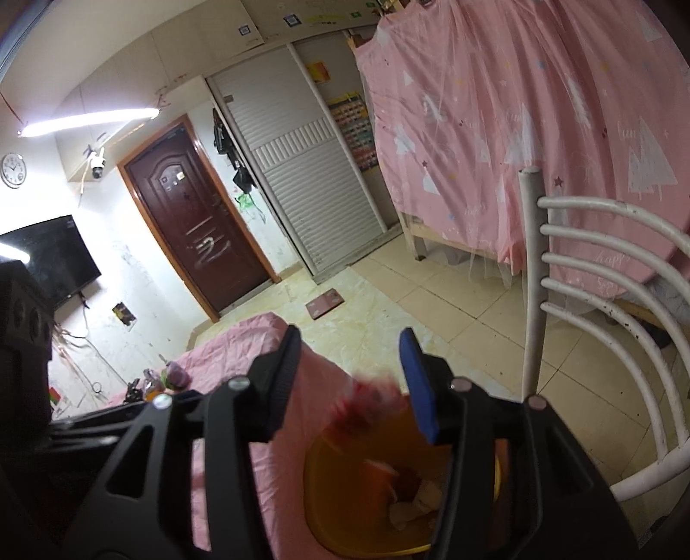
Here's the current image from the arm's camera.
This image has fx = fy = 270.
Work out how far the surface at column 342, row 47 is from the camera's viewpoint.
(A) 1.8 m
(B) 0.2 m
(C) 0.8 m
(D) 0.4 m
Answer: (A)
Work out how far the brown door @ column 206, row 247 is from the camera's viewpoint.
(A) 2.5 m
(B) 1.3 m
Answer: (A)
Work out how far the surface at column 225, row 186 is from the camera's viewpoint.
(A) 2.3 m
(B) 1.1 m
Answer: (A)
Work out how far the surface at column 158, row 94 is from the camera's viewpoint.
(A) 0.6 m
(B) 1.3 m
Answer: (B)
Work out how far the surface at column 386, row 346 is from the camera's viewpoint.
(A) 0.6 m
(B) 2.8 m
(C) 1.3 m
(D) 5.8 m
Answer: (C)
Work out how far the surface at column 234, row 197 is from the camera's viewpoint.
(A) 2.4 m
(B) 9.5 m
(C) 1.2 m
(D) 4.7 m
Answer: (A)
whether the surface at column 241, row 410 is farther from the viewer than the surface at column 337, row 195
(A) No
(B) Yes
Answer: (A)
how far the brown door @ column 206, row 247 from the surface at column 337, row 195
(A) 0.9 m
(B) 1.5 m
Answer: (B)
